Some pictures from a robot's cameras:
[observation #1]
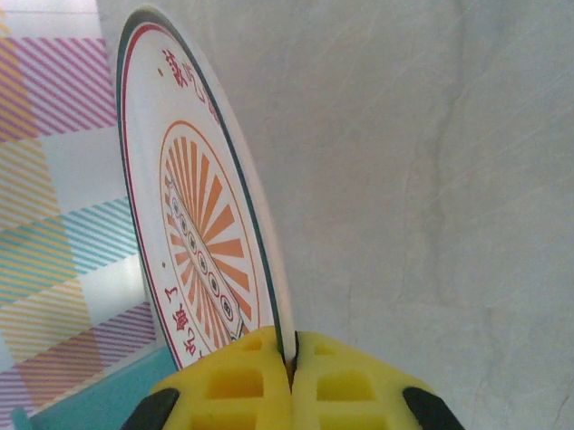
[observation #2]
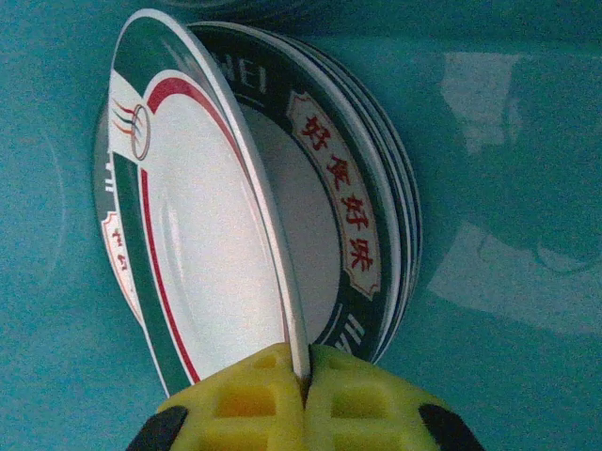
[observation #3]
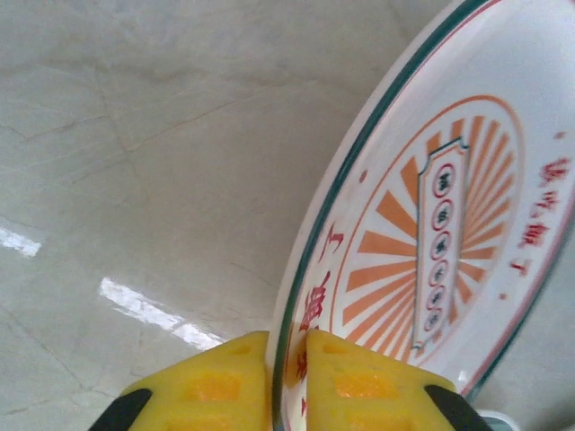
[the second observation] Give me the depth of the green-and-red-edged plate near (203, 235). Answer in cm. Close to 16.4 cm.
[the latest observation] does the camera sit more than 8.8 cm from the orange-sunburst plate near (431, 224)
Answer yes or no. yes
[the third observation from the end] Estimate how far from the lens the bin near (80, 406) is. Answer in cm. Its depth is about 36.3 cm.
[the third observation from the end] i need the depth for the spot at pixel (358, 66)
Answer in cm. Roughly 18.0 cm from the viewpoint.
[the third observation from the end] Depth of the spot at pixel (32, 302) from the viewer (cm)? The spot at pixel (32, 302) sits about 40.3 cm away.
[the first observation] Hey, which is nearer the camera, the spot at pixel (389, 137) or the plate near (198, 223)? The plate near (198, 223) is nearer the lens.
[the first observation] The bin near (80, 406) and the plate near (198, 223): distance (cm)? Somewhere around 33.3 cm.
